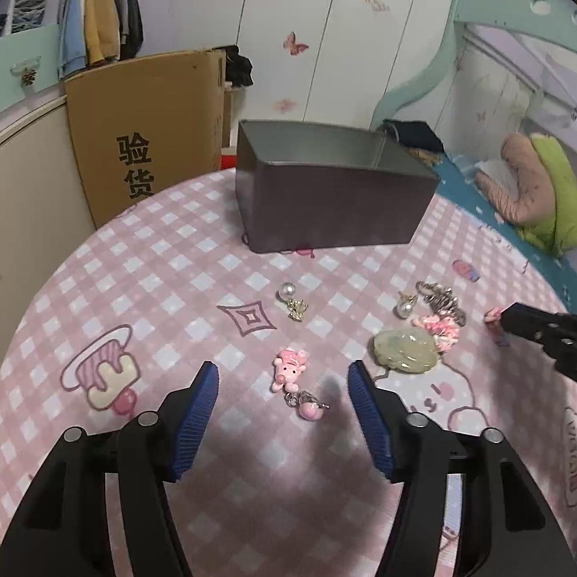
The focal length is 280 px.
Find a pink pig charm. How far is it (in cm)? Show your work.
Position in the image: (290, 363)
Edge pixels: (275, 370), (303, 372)
Size in the image = √((303 - 275)² + (372 - 370)²) = 28 px
Real size ≈ 1.5 cm
Distance from the camera = focal length · real size / size in the image = 280 · 1.5 / 28 = 15.0 cm
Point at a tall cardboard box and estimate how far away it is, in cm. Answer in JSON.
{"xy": [145, 119], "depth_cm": 55.6}
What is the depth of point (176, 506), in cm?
8.8
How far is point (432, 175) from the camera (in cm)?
18.3
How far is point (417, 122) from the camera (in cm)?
114.7
